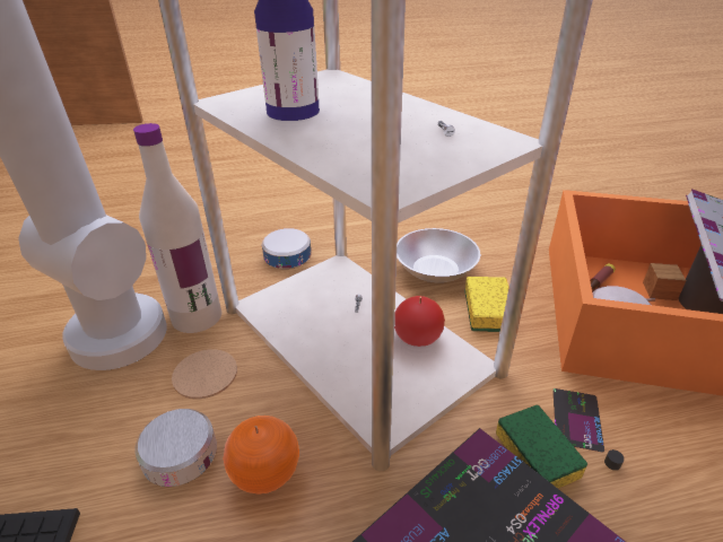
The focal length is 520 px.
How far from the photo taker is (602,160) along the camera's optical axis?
123.3 cm

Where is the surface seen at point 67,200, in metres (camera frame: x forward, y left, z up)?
(0.593, 0.336, 0.081)

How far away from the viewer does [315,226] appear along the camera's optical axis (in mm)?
1011

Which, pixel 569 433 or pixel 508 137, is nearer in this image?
pixel 508 137

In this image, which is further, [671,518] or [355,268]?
[355,268]

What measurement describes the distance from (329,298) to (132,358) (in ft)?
0.961

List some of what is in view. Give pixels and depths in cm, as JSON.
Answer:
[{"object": "can", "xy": [286, 248], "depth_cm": 88.7}, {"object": "block", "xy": [663, 281], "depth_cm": 79.7}, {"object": "sponge", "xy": [486, 302], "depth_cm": 77.4}]

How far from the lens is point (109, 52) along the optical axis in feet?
4.435

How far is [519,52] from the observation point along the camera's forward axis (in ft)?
6.680

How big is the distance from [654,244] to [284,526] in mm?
731

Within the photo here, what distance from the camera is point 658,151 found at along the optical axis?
1270 millimetres

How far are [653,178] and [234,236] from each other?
91.7cm

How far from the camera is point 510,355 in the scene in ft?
2.194

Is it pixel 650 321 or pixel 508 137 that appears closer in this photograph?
pixel 508 137

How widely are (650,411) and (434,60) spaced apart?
163.4cm

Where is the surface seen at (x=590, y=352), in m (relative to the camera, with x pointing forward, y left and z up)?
(0.673, -0.297, -0.106)

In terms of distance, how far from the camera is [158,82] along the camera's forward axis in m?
1.774

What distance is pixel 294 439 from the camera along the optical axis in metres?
0.558
